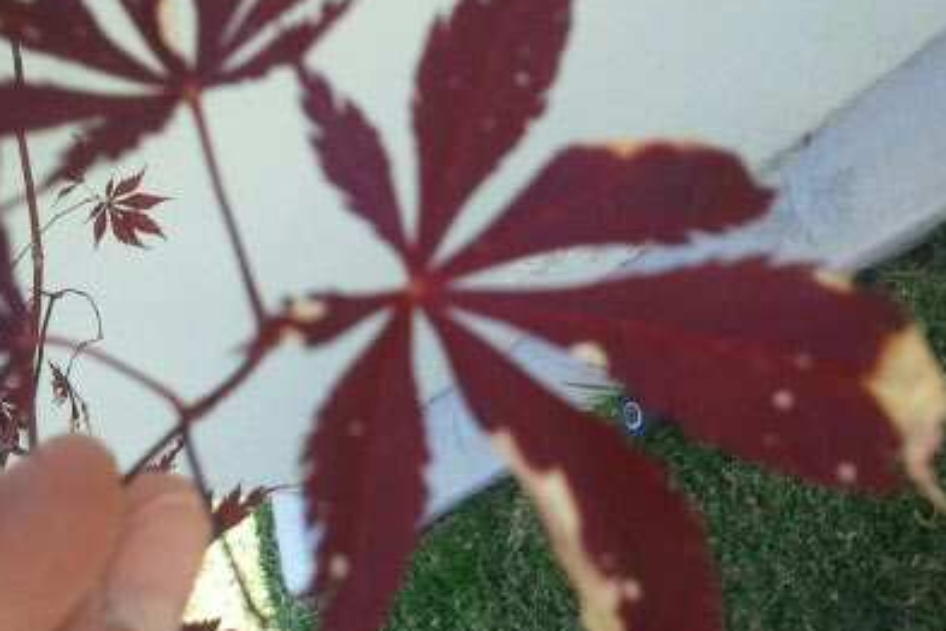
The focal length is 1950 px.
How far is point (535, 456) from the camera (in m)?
0.179
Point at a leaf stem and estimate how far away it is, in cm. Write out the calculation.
Pixel: (227, 213)
Edge pixels: (193, 95), (263, 328)
Span in pixels = √((263 - 193)² + (328 - 95)²) = 243 px
Actual span ≈ 2.3 cm
Depth = focal length · actual span / span in pixels = 1950 · 2.3 / 243 = 18.5 cm
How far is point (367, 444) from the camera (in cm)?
18.3
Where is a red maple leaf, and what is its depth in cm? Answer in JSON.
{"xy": [643, 331], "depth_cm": 18.3}
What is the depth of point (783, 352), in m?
0.177
